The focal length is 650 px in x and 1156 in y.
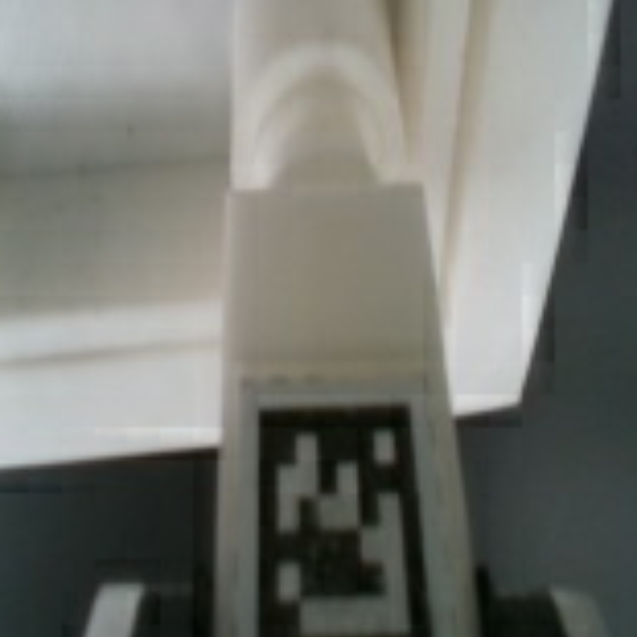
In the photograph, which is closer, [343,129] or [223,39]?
[343,129]

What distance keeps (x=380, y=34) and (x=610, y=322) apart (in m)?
0.108

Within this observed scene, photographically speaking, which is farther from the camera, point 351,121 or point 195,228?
point 195,228

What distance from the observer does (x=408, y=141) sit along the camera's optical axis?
12.9 cm

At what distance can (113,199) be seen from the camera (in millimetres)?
147

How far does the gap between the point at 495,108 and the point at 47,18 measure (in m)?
0.091

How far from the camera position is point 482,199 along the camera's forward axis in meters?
0.128

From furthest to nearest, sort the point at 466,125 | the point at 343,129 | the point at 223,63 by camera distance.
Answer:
the point at 223,63 > the point at 466,125 > the point at 343,129

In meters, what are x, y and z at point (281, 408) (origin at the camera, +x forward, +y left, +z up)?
(0.077, 0.004, -0.006)

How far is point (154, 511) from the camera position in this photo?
0.218 m

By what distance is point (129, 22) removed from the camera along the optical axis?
0.135 metres

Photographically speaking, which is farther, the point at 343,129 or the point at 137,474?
the point at 137,474

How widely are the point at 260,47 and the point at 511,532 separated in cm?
16.4

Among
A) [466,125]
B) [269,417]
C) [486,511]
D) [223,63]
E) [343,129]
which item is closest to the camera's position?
[269,417]

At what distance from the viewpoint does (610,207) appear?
173 millimetres

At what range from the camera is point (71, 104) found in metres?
0.143

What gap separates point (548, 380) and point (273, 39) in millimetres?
124

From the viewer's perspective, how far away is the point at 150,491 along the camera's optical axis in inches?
8.36

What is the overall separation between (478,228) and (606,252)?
6.7cm

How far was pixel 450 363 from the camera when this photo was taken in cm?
14.8

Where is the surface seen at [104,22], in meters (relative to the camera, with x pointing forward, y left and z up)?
(0.135, 0.045, 0.035)

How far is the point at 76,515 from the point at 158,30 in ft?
0.380

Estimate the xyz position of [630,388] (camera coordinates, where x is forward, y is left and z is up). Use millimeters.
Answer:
(208, -98, -12)
